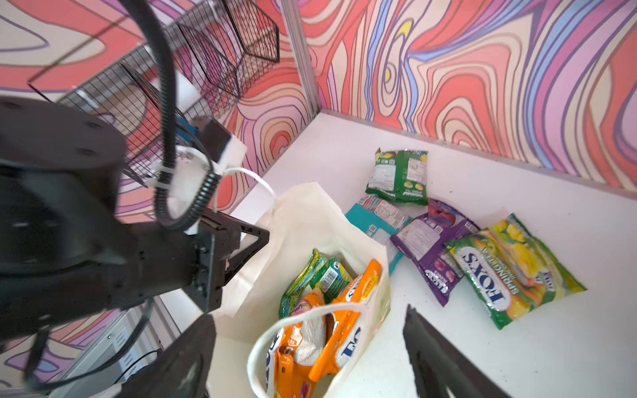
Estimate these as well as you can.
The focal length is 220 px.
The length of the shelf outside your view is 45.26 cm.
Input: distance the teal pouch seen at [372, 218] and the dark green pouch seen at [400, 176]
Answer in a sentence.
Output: The distance of the teal pouch seen at [372, 218] from the dark green pouch seen at [400, 176] is about 12.8 cm.
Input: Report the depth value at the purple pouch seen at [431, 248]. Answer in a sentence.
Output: The purple pouch seen at [431, 248] lies at roughly 41.1 cm from the camera.
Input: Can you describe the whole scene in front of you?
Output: A black robotic gripper with cables reaches in from the left over an open, cream-coloured bag holding orange and green packets. More colourful packets lie on a white table to the right. Behind the table is a wall with a swirling pattern of pink, orange, white and blue, and a black wire rack is at the upper left.
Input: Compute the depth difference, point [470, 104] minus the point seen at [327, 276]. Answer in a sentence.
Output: The depth of point [470, 104] exceeds that of the point seen at [327, 276] by 15.9 cm.
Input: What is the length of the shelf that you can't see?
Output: 45.26 cm
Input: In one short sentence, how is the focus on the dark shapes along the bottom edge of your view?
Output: The dark shapes along the bottom edge are blurry and out of focus.
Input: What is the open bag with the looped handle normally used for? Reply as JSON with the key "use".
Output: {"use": "carrying items such as shopping"}
